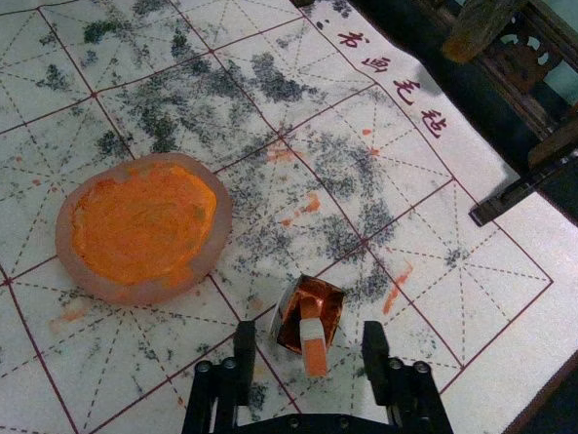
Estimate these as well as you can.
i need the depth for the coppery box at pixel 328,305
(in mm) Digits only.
200

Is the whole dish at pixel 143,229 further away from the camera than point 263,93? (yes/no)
no

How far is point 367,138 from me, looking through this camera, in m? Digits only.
0.293

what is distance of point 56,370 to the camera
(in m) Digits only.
0.206

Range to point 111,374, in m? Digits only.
0.208

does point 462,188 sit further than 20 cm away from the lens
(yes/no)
yes

